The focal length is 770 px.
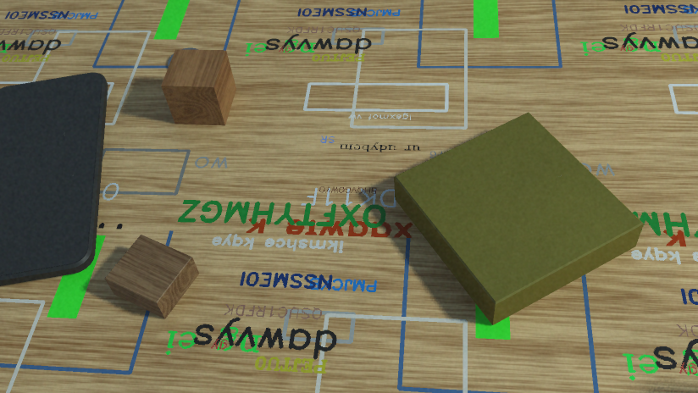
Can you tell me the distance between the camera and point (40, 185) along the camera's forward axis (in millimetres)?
450

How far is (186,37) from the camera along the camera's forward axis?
0.54 m

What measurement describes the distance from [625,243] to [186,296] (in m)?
0.23

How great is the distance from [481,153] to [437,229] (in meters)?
0.06

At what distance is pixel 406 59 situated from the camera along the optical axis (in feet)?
1.65

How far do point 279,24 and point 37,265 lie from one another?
0.23 m

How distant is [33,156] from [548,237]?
12.03 inches

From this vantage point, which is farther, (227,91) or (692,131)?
(227,91)

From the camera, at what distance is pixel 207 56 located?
472 mm

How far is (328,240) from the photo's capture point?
16.48 inches

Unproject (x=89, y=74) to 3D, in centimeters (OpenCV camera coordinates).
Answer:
(-17.2, -8.1, 50.9)

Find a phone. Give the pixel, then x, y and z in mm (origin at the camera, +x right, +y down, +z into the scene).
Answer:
[36, 184], at (-184, -7, 451)

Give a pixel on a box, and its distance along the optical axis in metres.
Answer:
(515, 215), 0.392 metres

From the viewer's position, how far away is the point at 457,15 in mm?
527

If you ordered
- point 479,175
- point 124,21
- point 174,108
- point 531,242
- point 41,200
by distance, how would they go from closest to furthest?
point 531,242 < point 479,175 < point 41,200 < point 174,108 < point 124,21

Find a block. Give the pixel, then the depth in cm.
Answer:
[152,276], 39.3 cm

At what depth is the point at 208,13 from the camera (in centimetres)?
55.2

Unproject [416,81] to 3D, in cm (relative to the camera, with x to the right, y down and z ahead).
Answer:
(4.3, -7.3, 49.0)

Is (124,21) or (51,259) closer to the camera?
(51,259)

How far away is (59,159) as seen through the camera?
46.2 centimetres
